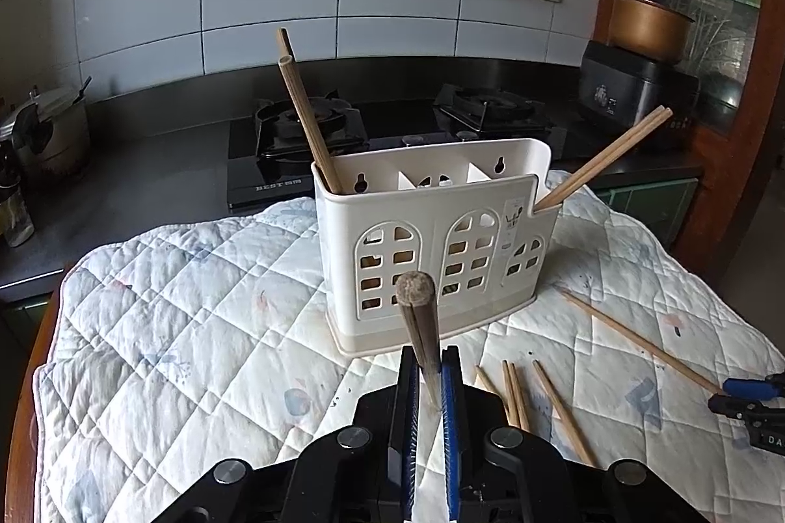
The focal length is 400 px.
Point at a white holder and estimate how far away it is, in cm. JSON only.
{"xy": [450, 213], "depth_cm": 26.2}
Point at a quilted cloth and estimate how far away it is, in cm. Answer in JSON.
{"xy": [193, 351], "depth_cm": 29.2}
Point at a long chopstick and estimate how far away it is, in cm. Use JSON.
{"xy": [655, 116], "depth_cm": 26.6}
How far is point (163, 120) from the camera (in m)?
0.756
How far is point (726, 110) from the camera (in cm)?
87.0
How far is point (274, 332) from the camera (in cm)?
32.3
